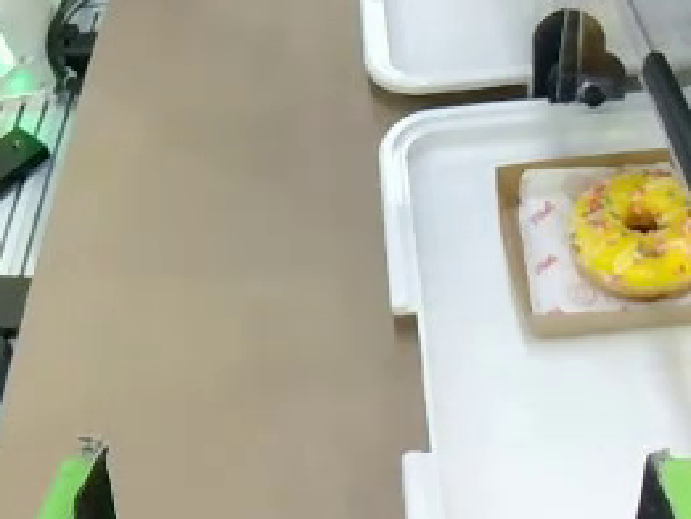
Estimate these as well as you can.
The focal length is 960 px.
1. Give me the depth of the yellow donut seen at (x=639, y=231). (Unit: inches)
roughly 23.2 in
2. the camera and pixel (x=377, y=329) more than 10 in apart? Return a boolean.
true
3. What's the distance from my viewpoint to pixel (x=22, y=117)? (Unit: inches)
roughly 40.3 in
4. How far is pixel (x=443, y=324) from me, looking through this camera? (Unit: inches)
roughly 22.9 in
